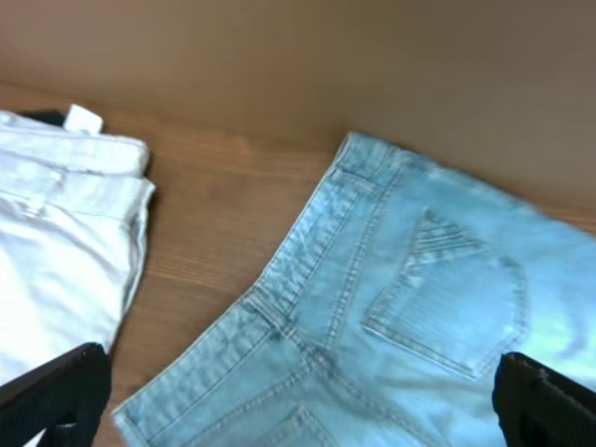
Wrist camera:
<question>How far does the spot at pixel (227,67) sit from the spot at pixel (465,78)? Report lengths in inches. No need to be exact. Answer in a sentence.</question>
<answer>Between the spot at pixel (465,78) and the spot at pixel (227,67), the distance is 7 inches.</answer>
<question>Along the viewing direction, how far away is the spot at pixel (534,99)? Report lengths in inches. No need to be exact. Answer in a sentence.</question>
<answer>In this image, the depth of the spot at pixel (534,99) is roughly 10 inches.</answer>
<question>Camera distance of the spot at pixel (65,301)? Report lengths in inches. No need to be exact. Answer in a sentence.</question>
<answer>Along the camera's viewing axis, the spot at pixel (65,301) is 14 inches out.</answer>
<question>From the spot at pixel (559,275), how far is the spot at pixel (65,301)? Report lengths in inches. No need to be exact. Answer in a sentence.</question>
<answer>The straight-line distance between the spot at pixel (559,275) and the spot at pixel (65,301) is 18 inches.</answer>
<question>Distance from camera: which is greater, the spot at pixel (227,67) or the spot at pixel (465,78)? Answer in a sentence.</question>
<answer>Out of the spot at pixel (227,67) and the spot at pixel (465,78), the one further from the camera is the spot at pixel (227,67).</answer>
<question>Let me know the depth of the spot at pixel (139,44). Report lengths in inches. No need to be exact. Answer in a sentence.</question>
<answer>Relative to the camera, the spot at pixel (139,44) sits at a depth of 12 inches.</answer>
